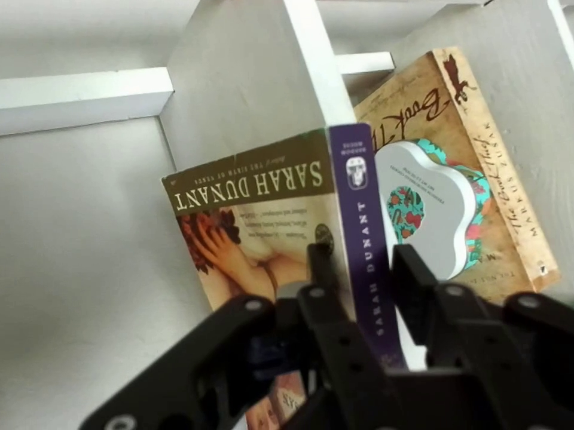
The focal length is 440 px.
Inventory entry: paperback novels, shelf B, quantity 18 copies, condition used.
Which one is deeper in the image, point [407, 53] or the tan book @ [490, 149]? point [407, 53]
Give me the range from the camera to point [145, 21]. 37.0 cm
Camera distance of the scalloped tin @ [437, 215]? 32.5 cm
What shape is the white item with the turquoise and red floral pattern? It has a wavy, scalloped outline like a flower.
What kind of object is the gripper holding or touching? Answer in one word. Book
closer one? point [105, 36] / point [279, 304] point [279, 304]
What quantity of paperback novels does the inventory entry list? 18 copies
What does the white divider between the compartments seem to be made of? It seems to be made of painted wood.
